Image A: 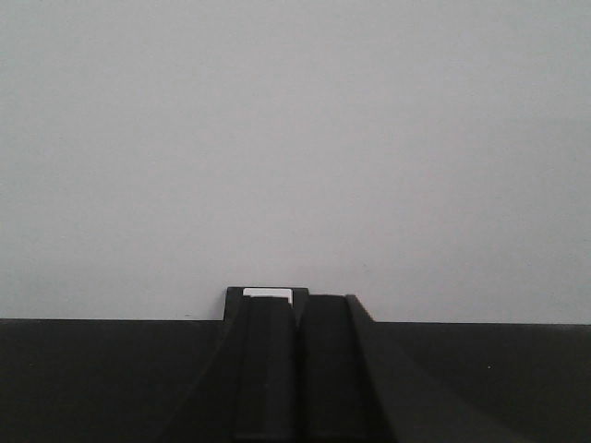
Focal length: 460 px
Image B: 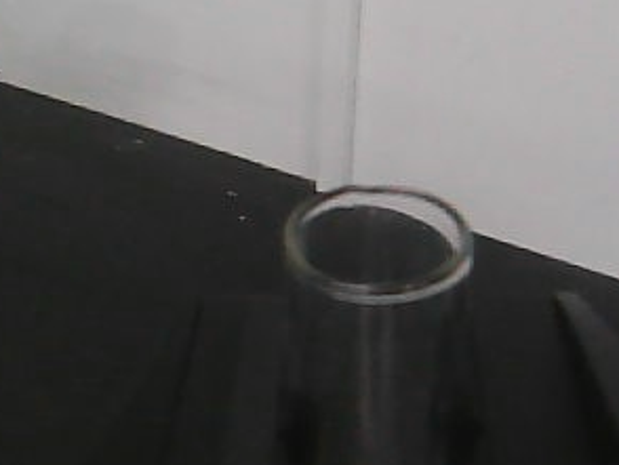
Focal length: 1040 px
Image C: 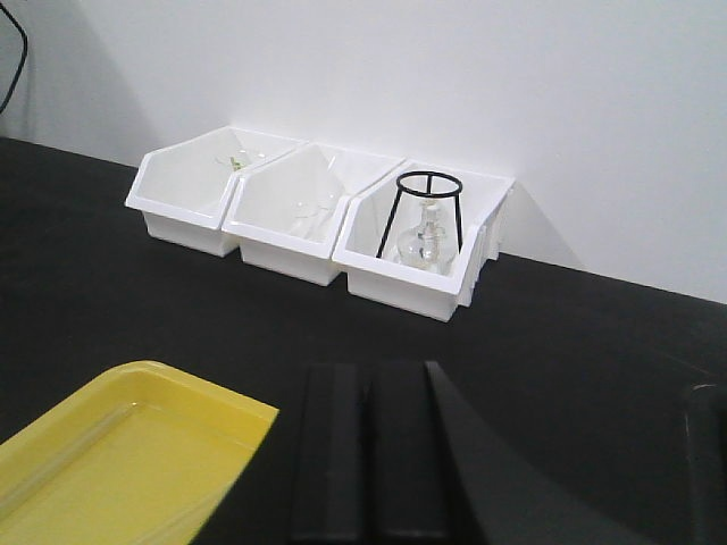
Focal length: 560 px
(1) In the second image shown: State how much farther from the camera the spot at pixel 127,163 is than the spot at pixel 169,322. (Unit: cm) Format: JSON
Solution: {"value_cm": 19.3}
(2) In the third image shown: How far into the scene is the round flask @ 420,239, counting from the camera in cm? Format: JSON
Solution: {"value_cm": 71.0}
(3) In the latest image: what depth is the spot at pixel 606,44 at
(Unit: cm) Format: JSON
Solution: {"value_cm": 66.0}
